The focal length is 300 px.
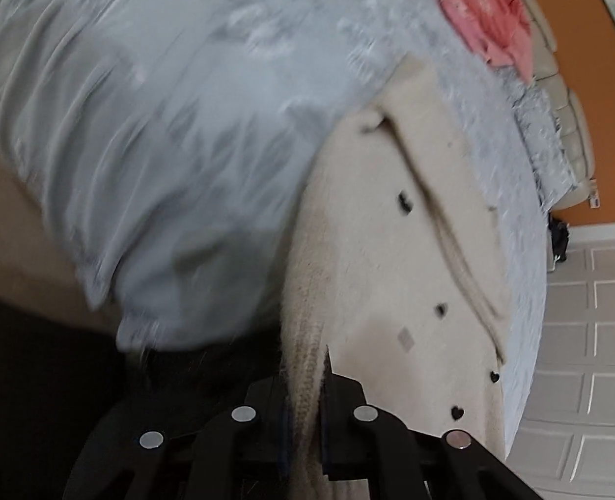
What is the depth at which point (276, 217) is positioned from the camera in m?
0.238

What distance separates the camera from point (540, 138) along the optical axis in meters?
1.177

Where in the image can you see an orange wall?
(566, 22)

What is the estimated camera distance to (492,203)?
611mm

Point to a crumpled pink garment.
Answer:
(487,22)

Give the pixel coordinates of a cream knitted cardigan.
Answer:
[384,263]

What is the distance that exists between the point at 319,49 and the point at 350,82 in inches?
2.11

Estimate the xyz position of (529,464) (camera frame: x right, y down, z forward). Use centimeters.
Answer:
(122.1, 111.9, 99.2)

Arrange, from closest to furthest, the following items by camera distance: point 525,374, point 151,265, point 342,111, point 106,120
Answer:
point 106,120, point 151,265, point 342,111, point 525,374

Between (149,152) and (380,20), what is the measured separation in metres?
0.452

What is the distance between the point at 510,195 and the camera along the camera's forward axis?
769 millimetres

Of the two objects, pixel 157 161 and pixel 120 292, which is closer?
pixel 157 161

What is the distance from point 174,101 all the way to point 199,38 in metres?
0.072

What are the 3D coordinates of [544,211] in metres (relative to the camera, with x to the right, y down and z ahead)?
(1.365, -0.257, 1.367)

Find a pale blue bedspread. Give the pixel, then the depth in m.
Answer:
(149, 121), 0.184 m

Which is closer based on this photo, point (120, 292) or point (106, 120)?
point (106, 120)

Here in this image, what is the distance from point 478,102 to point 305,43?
673mm

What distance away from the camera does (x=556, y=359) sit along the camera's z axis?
1.369 m

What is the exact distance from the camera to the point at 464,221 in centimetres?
35.8

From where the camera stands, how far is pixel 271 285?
25.0 centimetres

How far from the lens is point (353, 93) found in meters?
0.315
